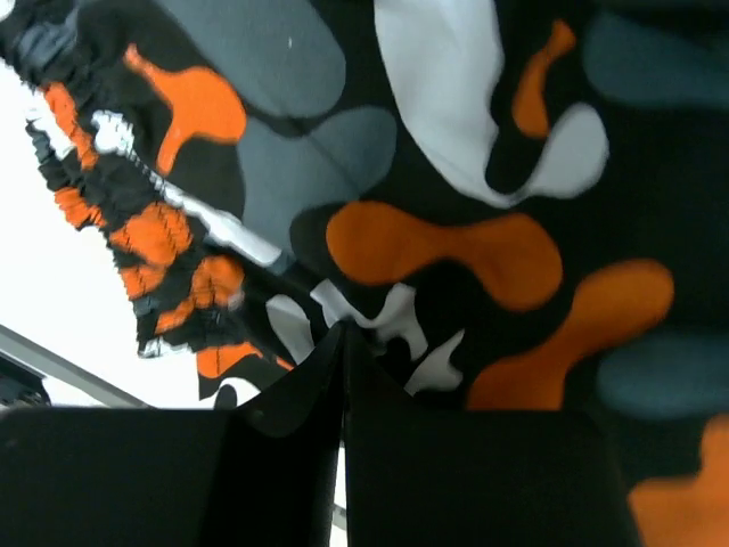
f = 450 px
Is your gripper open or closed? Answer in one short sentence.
My gripper is closed.
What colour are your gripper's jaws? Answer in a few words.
Black
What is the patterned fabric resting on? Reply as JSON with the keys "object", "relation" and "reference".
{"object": "patterned fabric", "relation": "on", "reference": "white surface"}
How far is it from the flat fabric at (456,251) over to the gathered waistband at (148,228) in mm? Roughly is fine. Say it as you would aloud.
one hundred four millimetres
